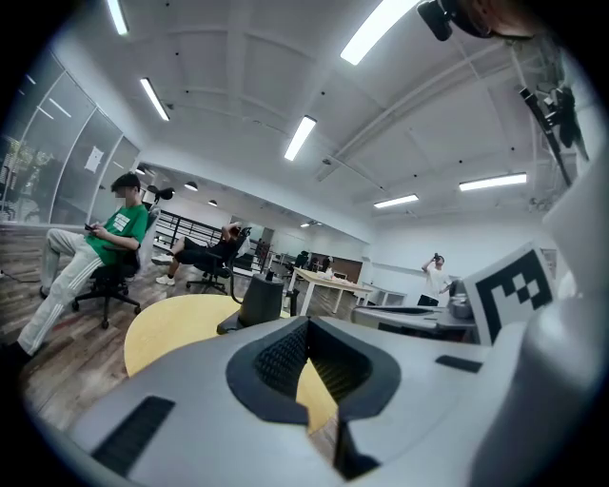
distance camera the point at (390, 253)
4.64 meters.

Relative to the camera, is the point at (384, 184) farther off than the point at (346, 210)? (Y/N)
N.

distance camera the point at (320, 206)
4.64 meters.

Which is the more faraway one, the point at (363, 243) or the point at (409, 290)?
The point at (363, 243).

